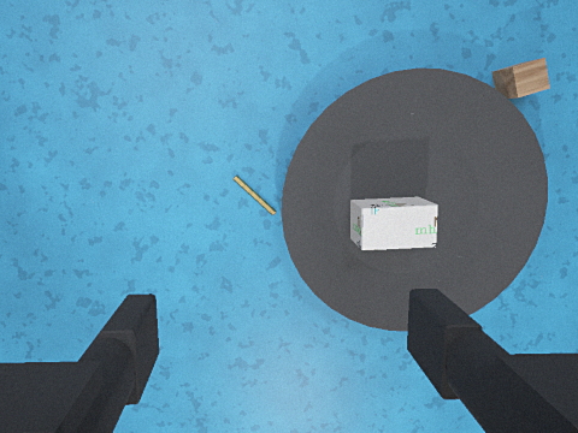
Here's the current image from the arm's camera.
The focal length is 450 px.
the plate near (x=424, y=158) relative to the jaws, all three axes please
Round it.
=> right 14 cm; up 3 cm; forward 27 cm
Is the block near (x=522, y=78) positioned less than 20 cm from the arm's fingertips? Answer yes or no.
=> no
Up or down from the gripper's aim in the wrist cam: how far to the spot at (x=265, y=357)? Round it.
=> down 16 cm
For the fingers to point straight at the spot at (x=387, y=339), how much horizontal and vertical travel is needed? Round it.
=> right 12 cm; down 14 cm
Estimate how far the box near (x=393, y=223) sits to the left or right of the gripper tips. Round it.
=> right 11 cm
